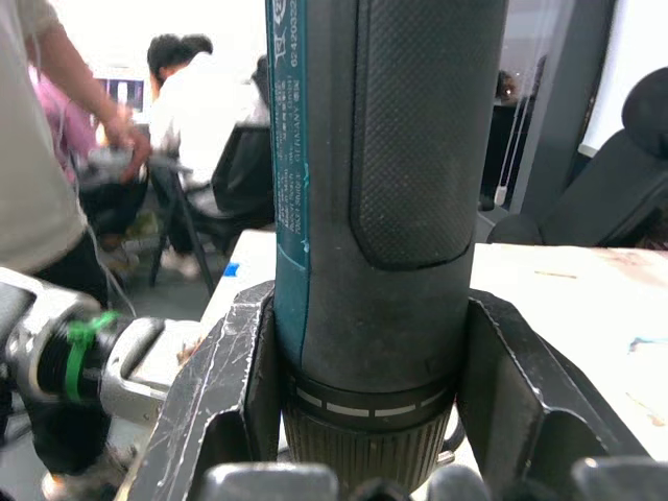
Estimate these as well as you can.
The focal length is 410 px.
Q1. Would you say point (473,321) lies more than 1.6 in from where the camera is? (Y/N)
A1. Y

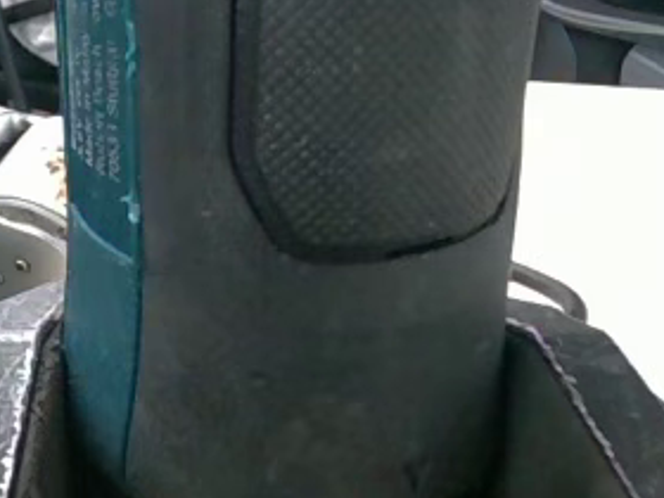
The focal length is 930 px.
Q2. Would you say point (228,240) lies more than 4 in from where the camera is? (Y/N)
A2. N

